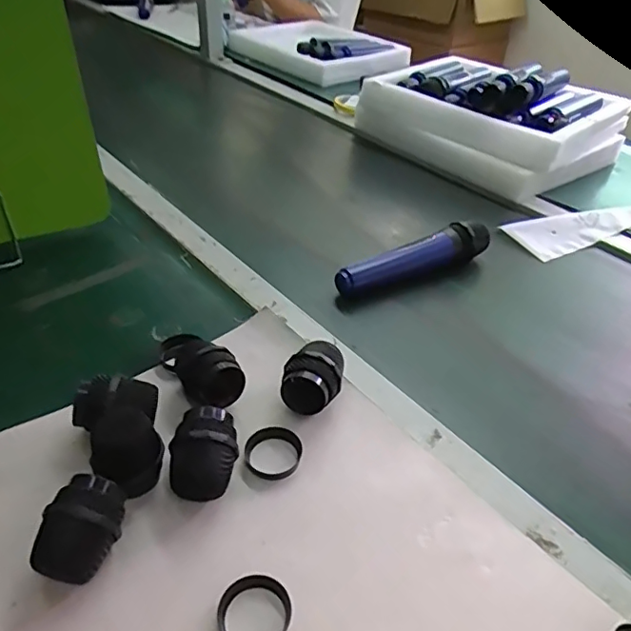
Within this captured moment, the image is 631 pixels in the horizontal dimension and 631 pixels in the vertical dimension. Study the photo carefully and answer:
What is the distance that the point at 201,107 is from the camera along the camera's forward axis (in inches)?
48.07

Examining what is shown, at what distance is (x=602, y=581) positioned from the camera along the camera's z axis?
0.363 metres

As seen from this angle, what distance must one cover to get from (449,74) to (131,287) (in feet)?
2.269

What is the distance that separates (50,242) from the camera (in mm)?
666

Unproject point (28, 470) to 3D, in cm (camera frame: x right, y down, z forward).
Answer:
(-21.7, 11.7, 41.6)

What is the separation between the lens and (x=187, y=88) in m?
1.176

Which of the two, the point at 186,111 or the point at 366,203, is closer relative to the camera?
the point at 366,203

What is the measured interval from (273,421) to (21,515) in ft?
0.636

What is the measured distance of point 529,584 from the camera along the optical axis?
35.7cm

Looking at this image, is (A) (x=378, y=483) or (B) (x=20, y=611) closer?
(B) (x=20, y=611)

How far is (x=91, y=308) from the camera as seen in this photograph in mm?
569

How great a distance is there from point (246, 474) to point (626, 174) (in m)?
0.864

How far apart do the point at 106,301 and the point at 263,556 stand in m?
0.330

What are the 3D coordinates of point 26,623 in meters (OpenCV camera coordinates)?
(-0.177, 0.188, 0.334)

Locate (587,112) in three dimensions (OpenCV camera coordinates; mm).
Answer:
(427, -318, 866)

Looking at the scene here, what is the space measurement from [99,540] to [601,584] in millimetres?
327

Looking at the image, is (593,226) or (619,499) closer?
(619,499)

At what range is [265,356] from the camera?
21.12 inches

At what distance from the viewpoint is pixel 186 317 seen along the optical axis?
566 millimetres

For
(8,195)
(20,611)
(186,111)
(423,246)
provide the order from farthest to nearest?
(186,111)
(8,195)
(423,246)
(20,611)

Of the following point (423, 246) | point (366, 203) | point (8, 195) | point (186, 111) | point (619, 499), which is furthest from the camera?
point (186, 111)

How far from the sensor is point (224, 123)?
1272mm

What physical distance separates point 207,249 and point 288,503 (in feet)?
1.171
